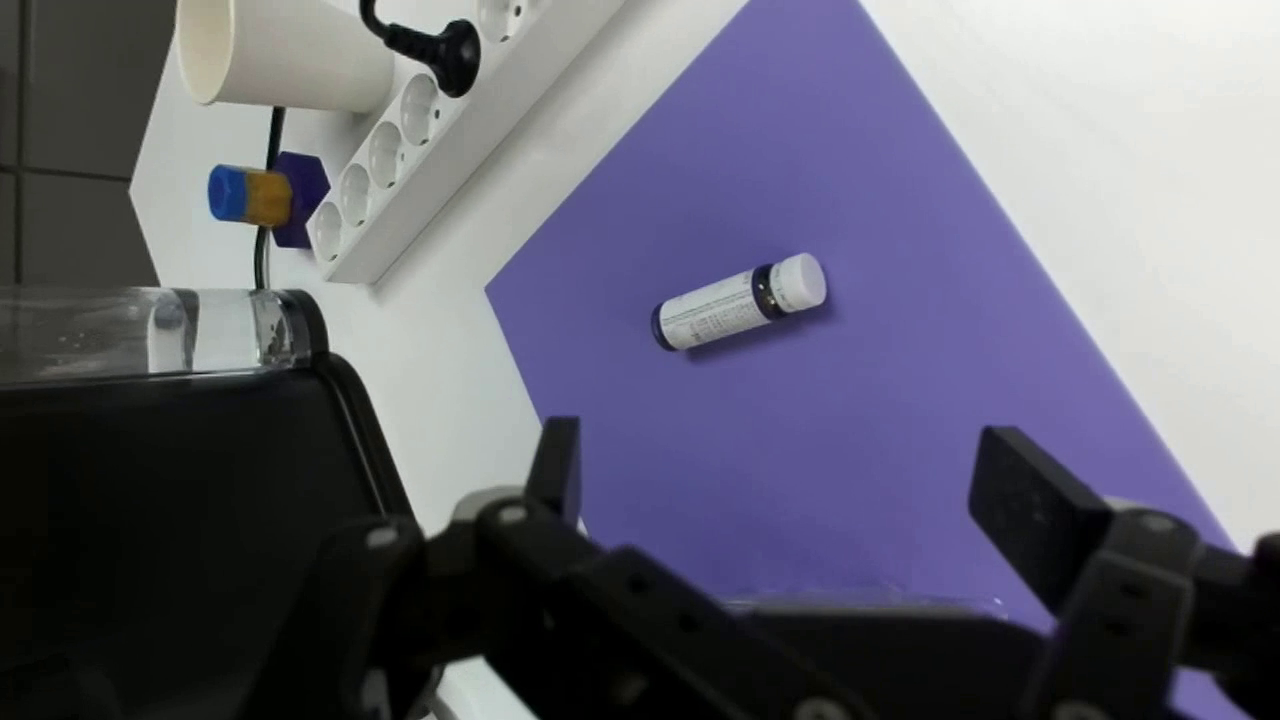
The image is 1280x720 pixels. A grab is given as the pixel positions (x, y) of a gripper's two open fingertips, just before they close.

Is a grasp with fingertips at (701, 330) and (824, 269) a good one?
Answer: No

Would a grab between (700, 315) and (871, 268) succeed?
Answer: No

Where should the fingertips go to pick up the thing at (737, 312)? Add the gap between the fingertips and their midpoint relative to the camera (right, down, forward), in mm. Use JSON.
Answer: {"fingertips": [[733, 257], [757, 354]], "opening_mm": 45, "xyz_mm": [46, -26, 331]}

